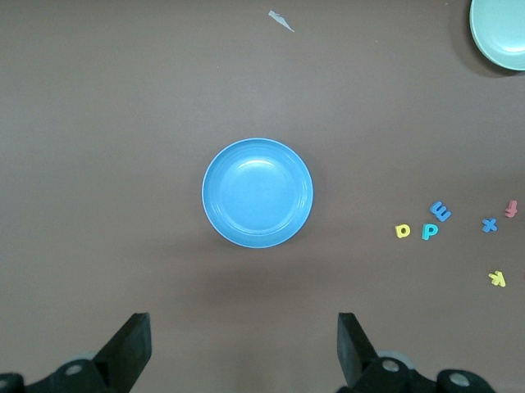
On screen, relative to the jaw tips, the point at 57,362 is lower.
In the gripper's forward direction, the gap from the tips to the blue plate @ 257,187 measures 17 in.
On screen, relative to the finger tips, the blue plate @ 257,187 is higher.
